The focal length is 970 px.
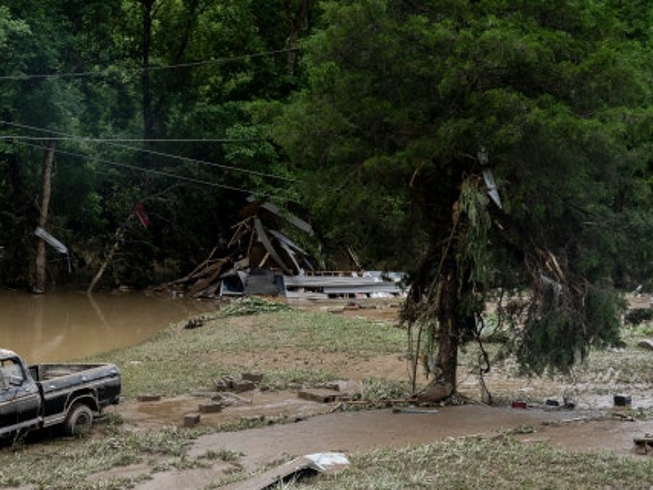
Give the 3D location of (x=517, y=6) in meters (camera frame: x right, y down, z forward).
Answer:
(3.24, -4.04, 16.67)

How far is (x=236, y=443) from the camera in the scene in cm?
1430

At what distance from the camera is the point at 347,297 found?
43.0 meters

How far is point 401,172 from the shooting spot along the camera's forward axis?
1695 cm

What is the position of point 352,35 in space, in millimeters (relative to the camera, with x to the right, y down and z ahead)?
(447, -3610, 16842)

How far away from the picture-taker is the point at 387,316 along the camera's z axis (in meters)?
35.9

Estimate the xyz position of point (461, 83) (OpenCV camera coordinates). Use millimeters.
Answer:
(2181, -2621, 15914)

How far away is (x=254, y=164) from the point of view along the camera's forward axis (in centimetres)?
4579

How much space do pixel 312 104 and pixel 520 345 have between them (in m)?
5.61

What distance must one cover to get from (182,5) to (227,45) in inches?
120

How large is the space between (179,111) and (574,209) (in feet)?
112

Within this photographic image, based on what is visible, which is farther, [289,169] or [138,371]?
[289,169]

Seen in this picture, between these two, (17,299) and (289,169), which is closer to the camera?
(17,299)

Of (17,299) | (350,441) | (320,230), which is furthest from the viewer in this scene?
(320,230)

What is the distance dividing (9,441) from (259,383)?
6500 mm

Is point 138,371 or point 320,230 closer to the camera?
point 138,371

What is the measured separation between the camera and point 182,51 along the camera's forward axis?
49655 mm

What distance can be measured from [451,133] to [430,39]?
161cm

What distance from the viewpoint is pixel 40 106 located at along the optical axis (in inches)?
1621

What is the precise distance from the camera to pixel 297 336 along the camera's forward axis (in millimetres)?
27759

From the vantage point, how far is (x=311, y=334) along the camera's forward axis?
2797cm

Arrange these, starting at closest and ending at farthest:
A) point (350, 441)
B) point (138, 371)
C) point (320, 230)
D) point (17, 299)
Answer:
1. point (350, 441)
2. point (138, 371)
3. point (17, 299)
4. point (320, 230)

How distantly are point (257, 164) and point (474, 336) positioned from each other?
96.2 feet
